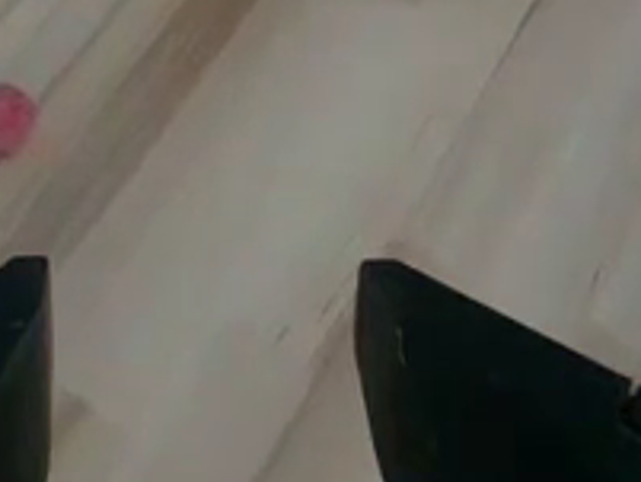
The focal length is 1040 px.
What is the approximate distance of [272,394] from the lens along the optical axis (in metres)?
0.445

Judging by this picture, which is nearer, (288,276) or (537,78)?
(288,276)

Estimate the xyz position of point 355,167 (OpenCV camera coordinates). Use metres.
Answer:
(0.014, -0.034, 0.479)

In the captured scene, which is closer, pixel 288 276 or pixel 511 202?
pixel 288 276

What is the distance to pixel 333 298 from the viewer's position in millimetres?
462

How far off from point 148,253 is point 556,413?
373 mm

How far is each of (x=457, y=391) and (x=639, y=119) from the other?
0.472 meters

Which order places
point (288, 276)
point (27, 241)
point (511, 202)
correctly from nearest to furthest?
point (27, 241), point (288, 276), point (511, 202)

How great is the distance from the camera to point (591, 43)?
20.99 inches

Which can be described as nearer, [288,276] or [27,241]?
[27,241]

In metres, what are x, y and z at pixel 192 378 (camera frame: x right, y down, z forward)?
(-0.054, 0.057, 0.435)

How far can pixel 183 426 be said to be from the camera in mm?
429

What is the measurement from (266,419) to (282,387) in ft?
0.049

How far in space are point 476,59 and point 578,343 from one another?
0.138 m

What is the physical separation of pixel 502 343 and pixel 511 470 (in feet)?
0.042

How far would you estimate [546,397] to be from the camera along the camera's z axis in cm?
7.9

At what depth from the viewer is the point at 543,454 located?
75 mm

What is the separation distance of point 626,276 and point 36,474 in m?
0.446

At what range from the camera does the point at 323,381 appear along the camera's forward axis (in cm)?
45.3

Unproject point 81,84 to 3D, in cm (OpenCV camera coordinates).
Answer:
(-10.6, -6.9, 44.5)

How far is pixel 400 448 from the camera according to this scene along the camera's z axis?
9.9 cm

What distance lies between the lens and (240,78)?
0.471 metres

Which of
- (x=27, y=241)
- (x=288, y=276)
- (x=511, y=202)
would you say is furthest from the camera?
(x=511, y=202)
